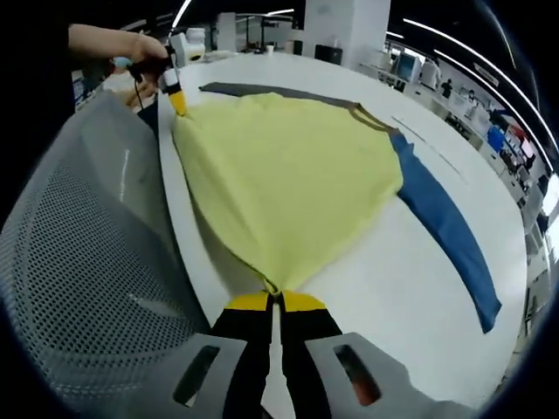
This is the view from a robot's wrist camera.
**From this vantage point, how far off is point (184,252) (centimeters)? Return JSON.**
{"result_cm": 16}

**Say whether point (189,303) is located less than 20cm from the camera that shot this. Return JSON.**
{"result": true}

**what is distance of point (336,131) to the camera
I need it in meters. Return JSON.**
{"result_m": 0.30}

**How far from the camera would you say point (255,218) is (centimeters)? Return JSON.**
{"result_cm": 17}

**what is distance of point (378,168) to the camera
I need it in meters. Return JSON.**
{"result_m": 0.24}

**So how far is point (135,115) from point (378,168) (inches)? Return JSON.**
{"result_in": 18}

